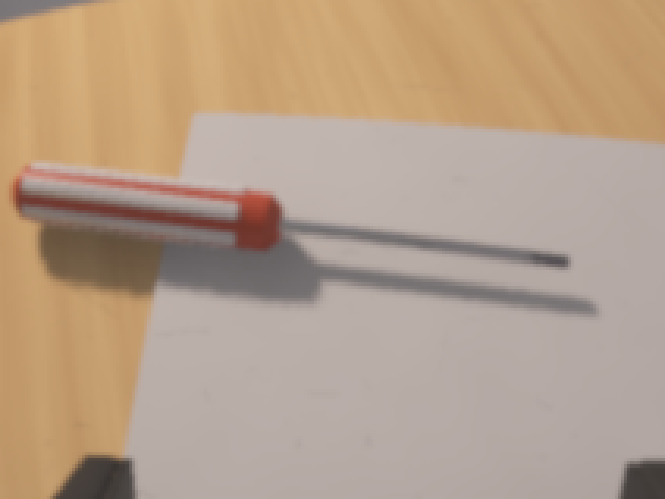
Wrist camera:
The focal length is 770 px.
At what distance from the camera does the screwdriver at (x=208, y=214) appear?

7.3 inches

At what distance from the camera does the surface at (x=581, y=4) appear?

10.5 inches

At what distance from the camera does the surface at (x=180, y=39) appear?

9.8 inches

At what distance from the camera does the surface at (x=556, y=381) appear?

7.0 inches

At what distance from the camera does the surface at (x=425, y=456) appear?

6.6 inches

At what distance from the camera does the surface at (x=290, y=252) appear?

7.8 inches

